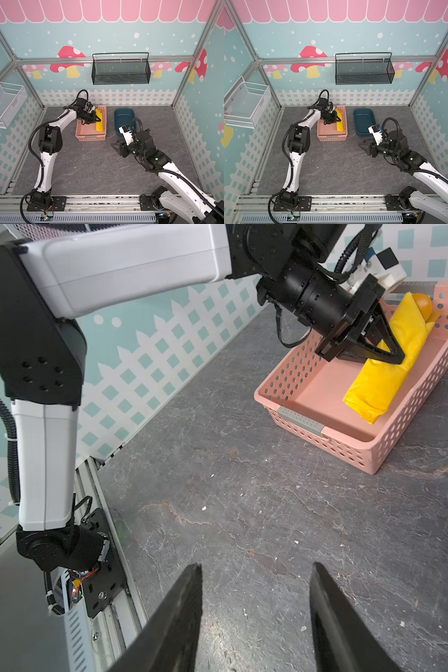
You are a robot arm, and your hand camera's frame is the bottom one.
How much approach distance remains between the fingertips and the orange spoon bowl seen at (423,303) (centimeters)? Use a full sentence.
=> Depth-wise, along the approach, the orange spoon bowl seen at (423,303) lies in front of the fingers by 33.3 centimeters.
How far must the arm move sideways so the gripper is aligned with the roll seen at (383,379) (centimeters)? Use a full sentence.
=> To be in line with the roll seen at (383,379), the fingertips should slide 18.2 centimeters right.
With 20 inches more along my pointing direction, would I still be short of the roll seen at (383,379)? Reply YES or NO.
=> NO
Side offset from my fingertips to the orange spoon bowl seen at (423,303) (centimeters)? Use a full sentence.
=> The left/right displacement of the orange spoon bowl seen at (423,303) relative to the tool tip is 24.4 centimeters right.
